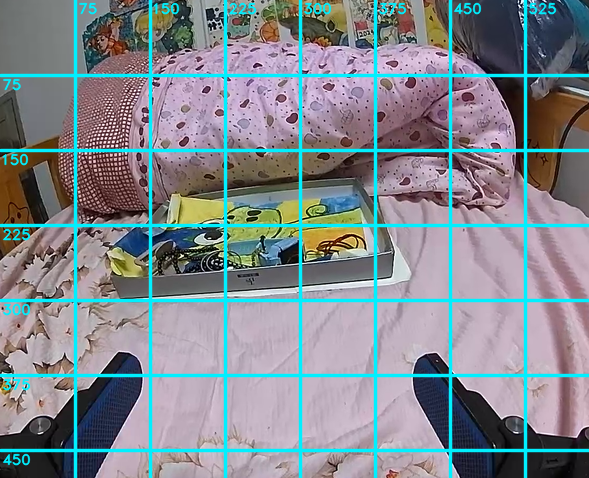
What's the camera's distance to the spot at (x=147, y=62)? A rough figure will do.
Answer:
Around 25 inches
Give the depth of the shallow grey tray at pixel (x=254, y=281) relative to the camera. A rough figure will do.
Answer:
Around 14 inches
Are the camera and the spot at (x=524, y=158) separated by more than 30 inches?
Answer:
No
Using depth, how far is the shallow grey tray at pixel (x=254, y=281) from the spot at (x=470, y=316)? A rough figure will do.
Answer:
Around 9 inches
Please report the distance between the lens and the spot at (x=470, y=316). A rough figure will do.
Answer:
Around 11 inches
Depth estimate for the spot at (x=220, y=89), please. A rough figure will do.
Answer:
Around 21 inches
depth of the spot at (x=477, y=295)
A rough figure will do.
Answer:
Around 11 inches
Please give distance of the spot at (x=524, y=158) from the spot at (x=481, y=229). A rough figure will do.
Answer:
Around 11 inches
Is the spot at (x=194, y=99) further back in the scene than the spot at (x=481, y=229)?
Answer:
Yes
